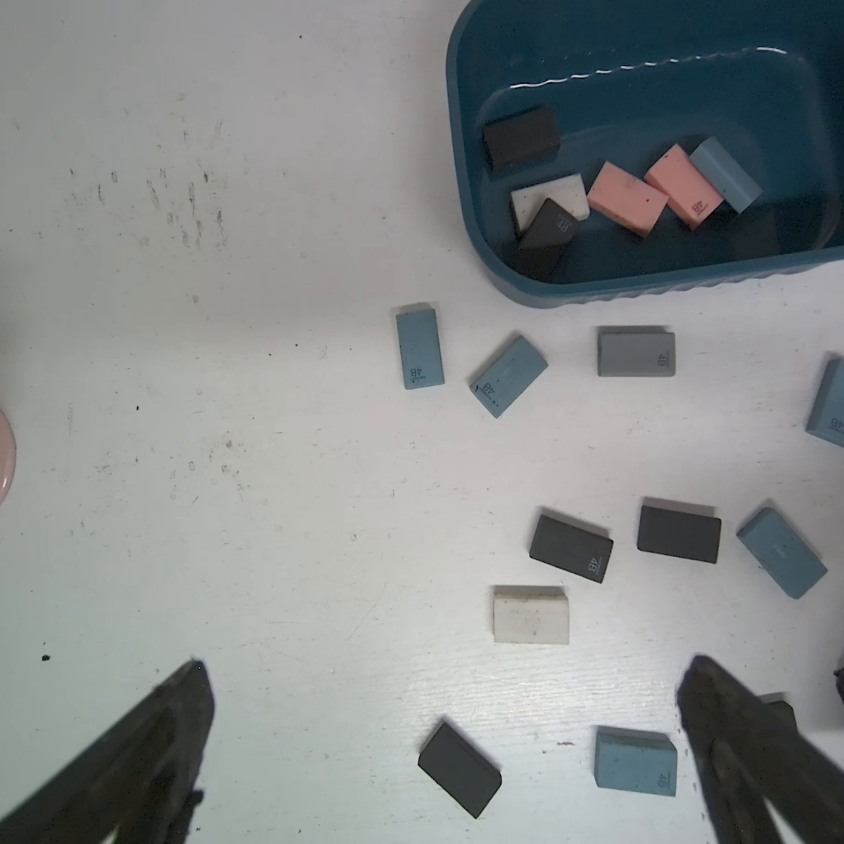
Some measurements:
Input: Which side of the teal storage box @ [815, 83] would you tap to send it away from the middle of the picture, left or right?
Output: left
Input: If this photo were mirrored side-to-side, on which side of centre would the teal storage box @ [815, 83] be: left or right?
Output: left
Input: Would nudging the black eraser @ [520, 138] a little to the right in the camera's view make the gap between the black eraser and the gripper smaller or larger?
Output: larger
